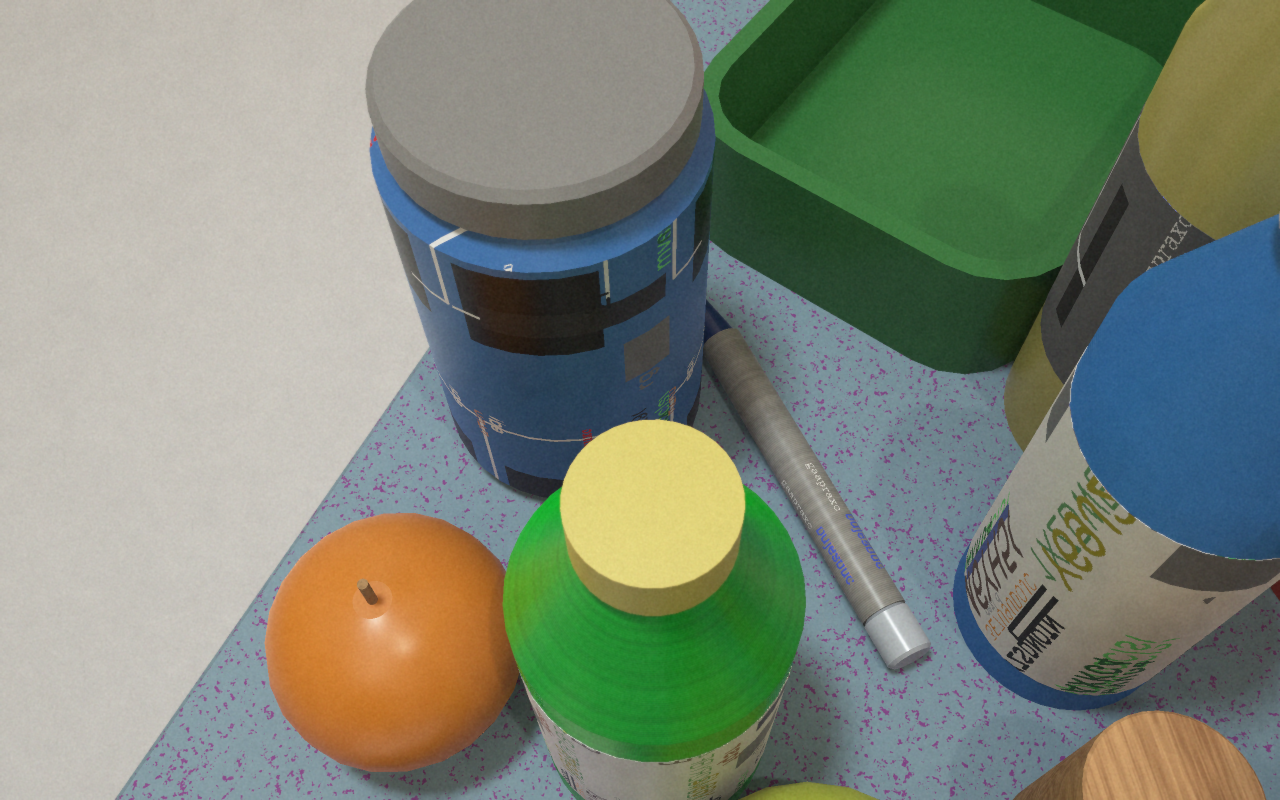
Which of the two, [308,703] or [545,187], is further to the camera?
[308,703]

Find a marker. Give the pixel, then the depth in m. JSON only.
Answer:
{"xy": [814, 496], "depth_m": 0.325}

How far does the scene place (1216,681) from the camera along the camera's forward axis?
0.310 m

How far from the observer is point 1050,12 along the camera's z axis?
0.432 meters

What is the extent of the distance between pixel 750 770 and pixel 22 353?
1.092 meters

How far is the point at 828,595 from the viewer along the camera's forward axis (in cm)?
32.4

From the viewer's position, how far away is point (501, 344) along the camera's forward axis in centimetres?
26.4

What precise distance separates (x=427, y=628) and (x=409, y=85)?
0.391ft

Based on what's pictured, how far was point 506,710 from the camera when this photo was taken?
31.0 centimetres

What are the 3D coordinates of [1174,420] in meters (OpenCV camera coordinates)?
(0.092, 0.004, 0.200)

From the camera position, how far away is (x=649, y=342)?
0.274 metres

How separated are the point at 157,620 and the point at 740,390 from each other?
830mm

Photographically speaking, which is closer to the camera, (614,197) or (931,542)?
(614,197)

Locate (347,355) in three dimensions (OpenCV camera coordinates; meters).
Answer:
(-0.289, -0.044, 1.144)

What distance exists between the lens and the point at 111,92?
4.346ft

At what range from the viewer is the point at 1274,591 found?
0.322 metres

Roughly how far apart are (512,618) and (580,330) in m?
0.069
